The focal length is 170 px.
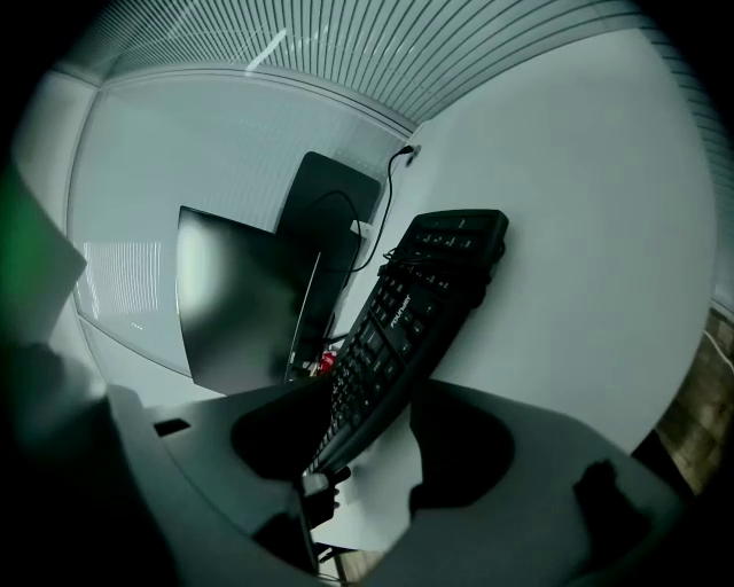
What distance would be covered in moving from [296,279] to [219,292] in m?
0.198

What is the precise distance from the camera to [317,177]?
0.407 m

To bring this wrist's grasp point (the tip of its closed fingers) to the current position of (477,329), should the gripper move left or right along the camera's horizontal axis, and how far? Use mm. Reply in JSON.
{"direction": "right", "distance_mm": 96}

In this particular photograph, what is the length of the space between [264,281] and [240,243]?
0.314 feet

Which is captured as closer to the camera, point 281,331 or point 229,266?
point 229,266

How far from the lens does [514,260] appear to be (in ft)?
0.365

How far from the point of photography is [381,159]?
47.5 cm

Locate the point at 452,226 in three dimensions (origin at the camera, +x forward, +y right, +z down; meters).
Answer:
(0.148, 0.079, -0.063)

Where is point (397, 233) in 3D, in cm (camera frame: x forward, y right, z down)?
(32.6, 5.6, -11.8)

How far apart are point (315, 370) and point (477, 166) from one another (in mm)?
643

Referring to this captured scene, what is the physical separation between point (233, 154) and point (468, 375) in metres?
0.732

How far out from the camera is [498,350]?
0.349 ft

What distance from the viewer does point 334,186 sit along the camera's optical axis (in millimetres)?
428

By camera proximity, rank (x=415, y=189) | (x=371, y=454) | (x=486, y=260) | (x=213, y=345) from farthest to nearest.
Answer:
(x=213, y=345) → (x=415, y=189) → (x=371, y=454) → (x=486, y=260)

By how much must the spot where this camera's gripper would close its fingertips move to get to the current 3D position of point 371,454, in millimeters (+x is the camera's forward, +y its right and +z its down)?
(76, 10, 162)

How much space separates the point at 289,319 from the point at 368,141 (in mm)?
575

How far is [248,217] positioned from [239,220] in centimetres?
3.5

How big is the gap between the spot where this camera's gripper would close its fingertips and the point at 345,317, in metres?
0.365

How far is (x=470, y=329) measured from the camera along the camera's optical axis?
133 millimetres

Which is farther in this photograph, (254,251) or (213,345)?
(213,345)

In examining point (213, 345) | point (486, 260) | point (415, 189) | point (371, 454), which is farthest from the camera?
point (213, 345)

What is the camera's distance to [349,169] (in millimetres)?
421

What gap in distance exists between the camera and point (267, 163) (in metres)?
0.403

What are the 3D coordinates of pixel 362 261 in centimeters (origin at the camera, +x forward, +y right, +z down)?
(47.0, -1.6, -8.7)

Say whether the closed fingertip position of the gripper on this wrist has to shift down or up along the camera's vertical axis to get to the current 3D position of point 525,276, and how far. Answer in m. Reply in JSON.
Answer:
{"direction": "up", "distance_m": 0.065}

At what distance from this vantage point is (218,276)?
12.64 inches
